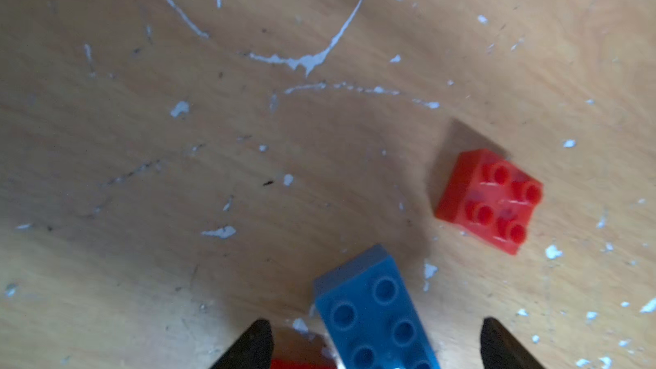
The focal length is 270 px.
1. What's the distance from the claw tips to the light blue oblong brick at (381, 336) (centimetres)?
0.5
